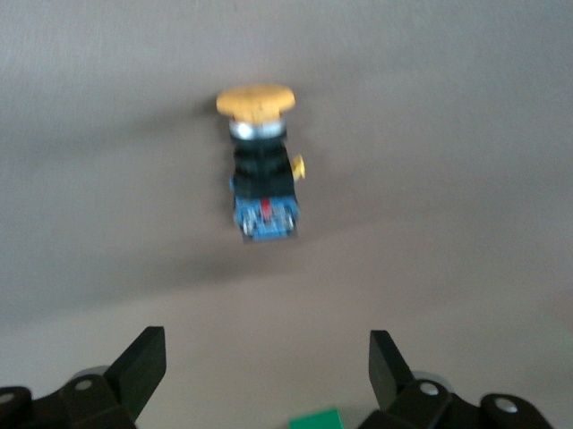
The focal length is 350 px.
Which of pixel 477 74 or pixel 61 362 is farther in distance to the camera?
pixel 61 362

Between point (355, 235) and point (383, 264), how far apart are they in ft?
0.115

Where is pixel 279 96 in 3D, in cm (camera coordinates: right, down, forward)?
(-0.5, -5.9, 16.9)

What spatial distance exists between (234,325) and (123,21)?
20.8cm

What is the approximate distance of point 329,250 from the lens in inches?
9.58

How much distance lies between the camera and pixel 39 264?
0.224 metres

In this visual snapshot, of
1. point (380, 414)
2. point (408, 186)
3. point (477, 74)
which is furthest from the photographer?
point (408, 186)

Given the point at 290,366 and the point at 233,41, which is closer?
the point at 233,41

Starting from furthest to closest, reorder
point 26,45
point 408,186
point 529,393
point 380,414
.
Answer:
point 529,393, point 408,186, point 26,45, point 380,414

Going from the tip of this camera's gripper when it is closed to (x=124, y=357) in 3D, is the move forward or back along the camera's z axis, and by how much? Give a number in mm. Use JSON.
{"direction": "back", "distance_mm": 42}

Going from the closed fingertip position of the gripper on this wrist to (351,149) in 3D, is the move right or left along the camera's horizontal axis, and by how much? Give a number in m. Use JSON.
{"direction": "right", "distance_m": 0.048}

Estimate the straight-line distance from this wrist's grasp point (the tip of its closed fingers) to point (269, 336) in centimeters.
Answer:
11.6

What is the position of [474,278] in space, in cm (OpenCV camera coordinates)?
(14.5, 4.7, 27.1)

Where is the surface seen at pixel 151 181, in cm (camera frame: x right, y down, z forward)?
(-8.2, -2.2, 20.6)

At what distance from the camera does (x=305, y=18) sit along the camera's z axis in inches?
6.85

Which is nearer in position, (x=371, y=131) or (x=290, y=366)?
(x=371, y=131)

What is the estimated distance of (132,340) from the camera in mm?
263

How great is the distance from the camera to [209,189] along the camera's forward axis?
21.3 cm

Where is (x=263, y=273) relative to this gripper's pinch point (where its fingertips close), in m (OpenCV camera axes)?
(-0.008, -0.023, 0.082)

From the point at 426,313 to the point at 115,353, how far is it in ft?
0.818

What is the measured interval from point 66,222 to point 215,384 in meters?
0.180

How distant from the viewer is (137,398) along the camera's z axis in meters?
0.124

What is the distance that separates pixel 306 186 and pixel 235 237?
58mm

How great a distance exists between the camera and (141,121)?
189 millimetres

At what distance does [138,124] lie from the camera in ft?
0.622

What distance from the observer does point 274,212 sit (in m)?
0.194

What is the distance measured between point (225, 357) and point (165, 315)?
64 millimetres
